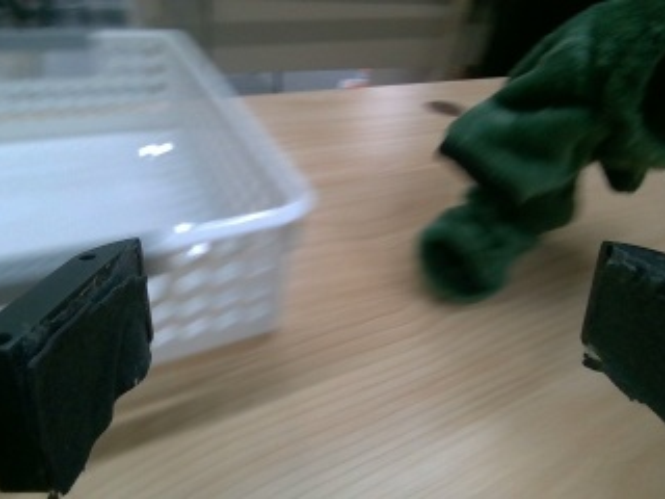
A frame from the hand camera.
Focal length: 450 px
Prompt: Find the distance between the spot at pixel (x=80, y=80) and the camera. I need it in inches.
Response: approximately 14.3in

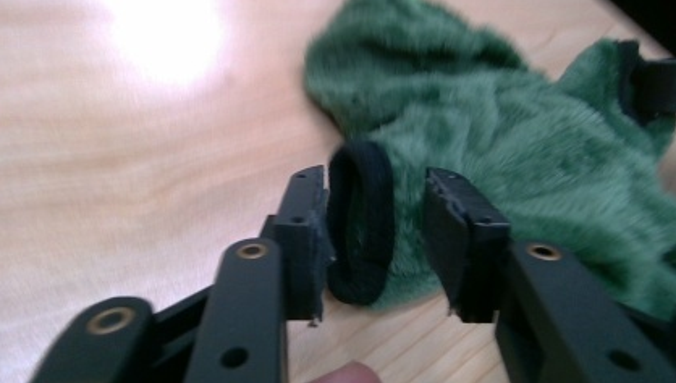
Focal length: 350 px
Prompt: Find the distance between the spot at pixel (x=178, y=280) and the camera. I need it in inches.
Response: approximately 4.1in

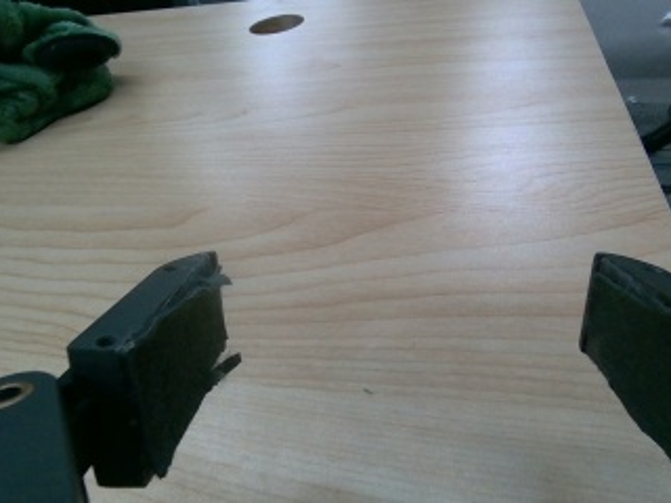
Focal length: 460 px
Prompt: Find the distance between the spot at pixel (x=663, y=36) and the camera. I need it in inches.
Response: approximately 65.2in

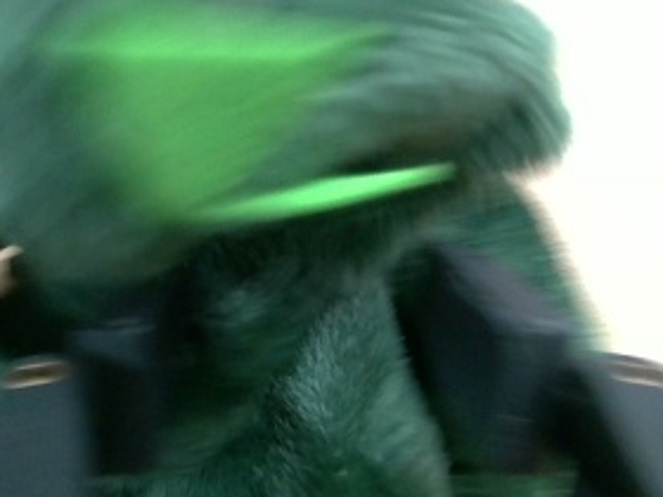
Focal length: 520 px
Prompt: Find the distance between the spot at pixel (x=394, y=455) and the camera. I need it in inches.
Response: approximately 3.5in

